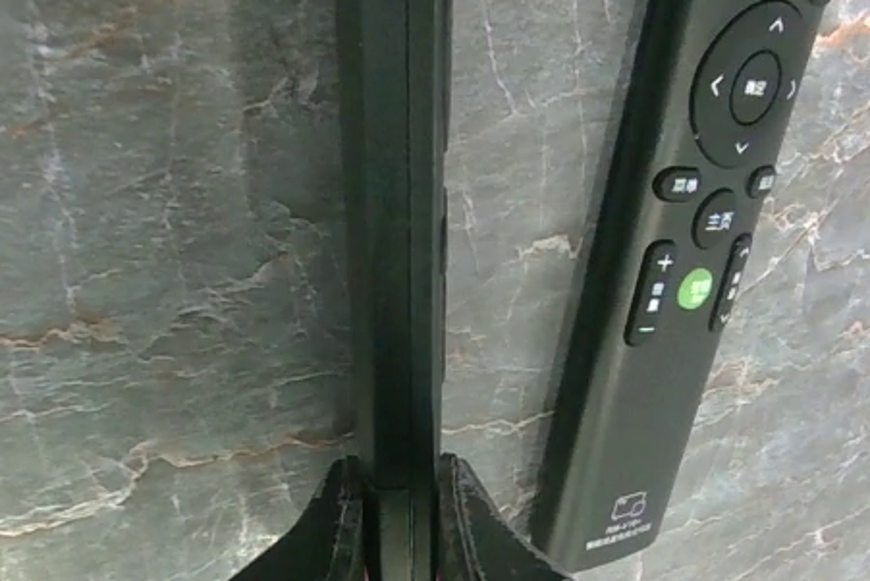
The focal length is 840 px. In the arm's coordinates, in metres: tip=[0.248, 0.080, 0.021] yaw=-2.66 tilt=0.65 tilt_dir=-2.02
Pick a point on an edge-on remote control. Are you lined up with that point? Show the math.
Edge-on remote control: pixel (394, 168)
Going straight down, the gripper lands at: (365, 437)
Error right in the image ≈ -0.013 m (as if seen from straight overhead; perspective puts the point's pixel right of the landing spot)
Error up in the image ≈ 0.062 m
Image right, in the arm's axes = (cos(yaw), sin(yaw)) = (cos(-2.66), sin(-2.66)) = (-0.886, -0.463)
Image up, in the arm's axes = (-sin(yaw), cos(yaw)) = (0.463, -0.886)
Move = error right × image right + error up × image up = -0.013 × (-0.886, -0.463) + 0.062 × (0.463, -0.886) = (0.040, -0.049) m
Goal = tip + move = (0.248, 0.080) + (0.040, -0.049) = (0.288, 0.031) m
Length of the move = √(0.040² + (-0.049)²) = 0.063 m
Lined up (within 0.02 m)? 0.063 ≥ 0.02, so no
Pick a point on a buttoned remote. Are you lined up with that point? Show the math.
Buttoned remote: pixel (706, 205)
Going straight down, the gripper lands at: (365, 437)
Error right in the image ≈ 0.068 m
Error up in the image ≈ 0.039 m
Image right, in the arm's axes = (cos(yaw), sin(yaw)) = (cos(-2.66), sin(-2.66)) = (-0.886, -0.463)
Image up, in the arm's axes = (-sin(yaw), cos(yaw)) = (0.463, -0.886)
Move = error right × image right + error up × image up = 0.068 × (-0.886, -0.463) + 0.039 × (0.463, -0.886) = (-0.042, -0.066) m
Goal = tip + move = (0.248, 0.080) + (-0.042, -0.066) = (0.206, 0.014) m
Length of the move = √((-0.042)² + (-0.066)²) = 0.078 m
Lined up (within 0.02 m)? 0.078 ≥ 0.02, so no
